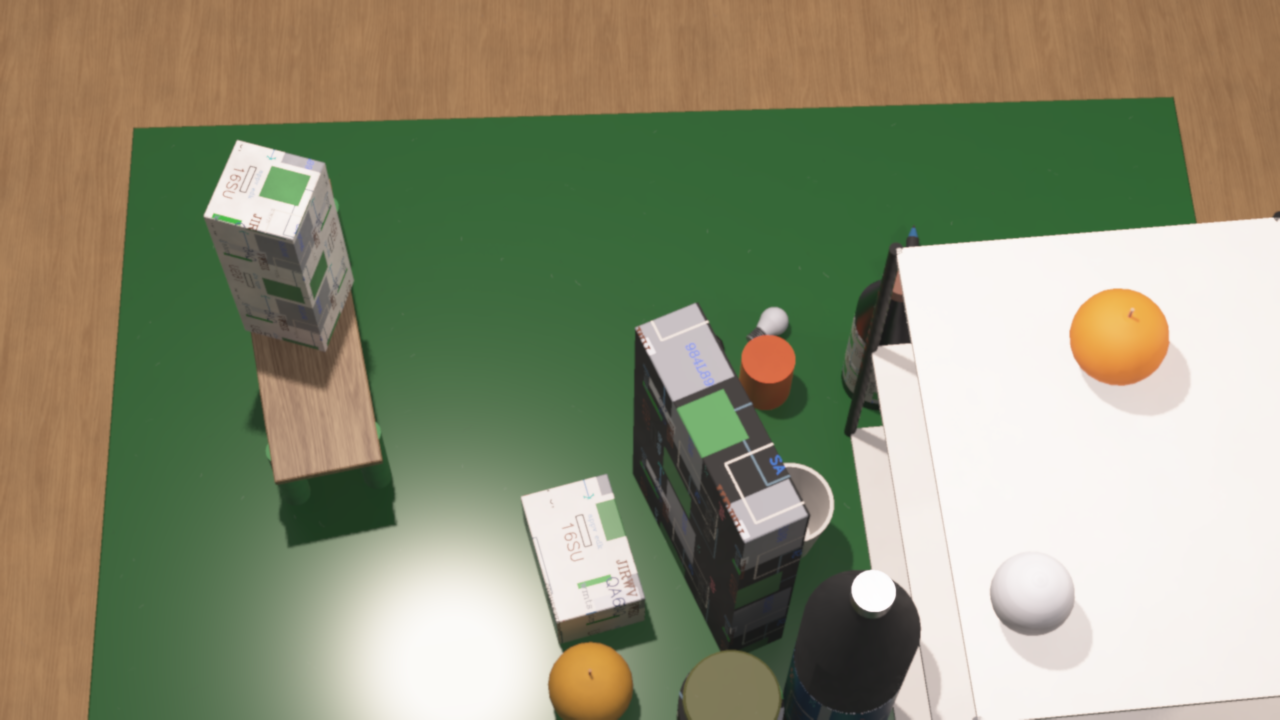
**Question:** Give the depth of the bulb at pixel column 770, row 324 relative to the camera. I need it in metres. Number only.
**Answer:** 1.85

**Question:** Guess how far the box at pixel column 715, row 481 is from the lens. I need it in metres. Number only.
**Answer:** 1.50

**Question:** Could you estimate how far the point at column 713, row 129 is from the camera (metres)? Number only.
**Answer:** 1.97

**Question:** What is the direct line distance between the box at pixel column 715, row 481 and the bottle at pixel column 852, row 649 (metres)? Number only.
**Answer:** 0.16

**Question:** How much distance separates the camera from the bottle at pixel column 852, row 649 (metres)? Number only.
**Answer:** 1.47

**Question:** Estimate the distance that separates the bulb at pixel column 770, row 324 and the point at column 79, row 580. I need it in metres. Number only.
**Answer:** 1.00

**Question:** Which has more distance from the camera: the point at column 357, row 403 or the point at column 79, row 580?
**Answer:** point at column 79, row 580

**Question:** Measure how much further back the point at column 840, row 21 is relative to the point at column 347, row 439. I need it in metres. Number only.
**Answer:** 1.05

